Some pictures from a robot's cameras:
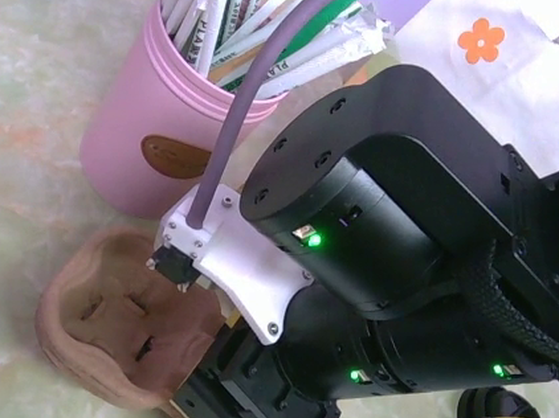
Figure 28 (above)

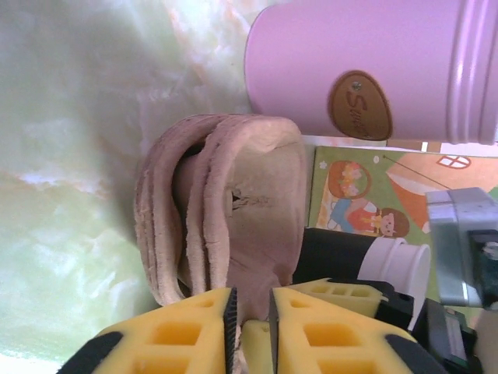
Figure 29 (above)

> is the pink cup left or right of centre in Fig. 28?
left
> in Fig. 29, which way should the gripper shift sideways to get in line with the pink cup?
right
